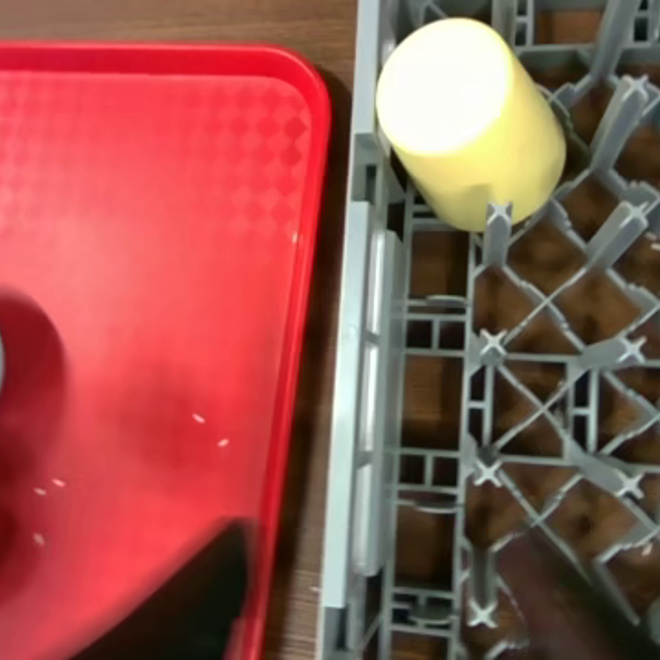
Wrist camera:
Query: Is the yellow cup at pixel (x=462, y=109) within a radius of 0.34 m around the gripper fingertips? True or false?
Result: true
